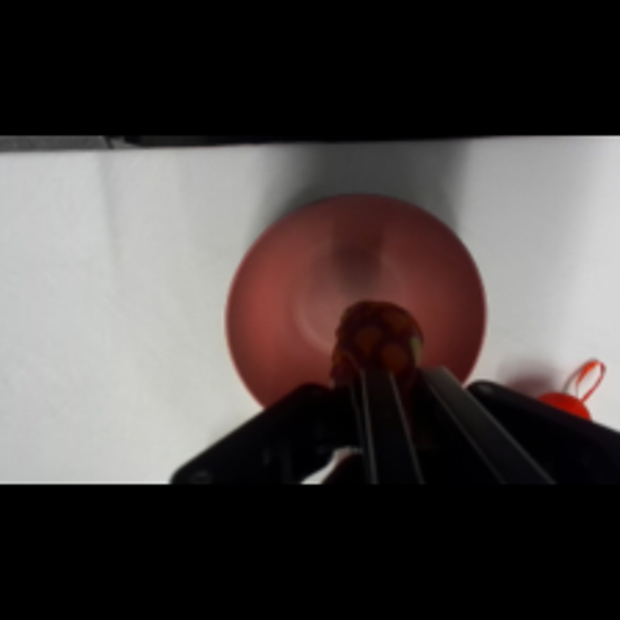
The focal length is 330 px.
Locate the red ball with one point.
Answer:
[377,339]

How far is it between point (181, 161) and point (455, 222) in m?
0.217

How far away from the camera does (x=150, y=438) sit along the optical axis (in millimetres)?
323

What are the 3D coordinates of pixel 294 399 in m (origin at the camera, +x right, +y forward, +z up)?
(-0.005, 0.105, -0.027)

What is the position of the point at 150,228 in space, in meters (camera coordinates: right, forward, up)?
(-0.129, 0.270, 0.069)

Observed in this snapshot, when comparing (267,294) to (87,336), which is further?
(87,336)

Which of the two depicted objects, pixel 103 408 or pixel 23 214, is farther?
pixel 103 408

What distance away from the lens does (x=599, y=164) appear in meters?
0.248

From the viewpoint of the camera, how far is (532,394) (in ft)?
0.979

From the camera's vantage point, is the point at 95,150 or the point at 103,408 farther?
the point at 103,408

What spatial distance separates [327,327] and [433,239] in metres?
0.111

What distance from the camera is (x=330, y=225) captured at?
248mm

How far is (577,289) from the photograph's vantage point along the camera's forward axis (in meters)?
0.273

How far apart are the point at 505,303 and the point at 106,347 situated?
34.7 centimetres

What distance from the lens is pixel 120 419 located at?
1.044 feet

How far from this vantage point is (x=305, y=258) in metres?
0.268

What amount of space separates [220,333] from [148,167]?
0.142m

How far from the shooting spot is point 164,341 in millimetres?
296
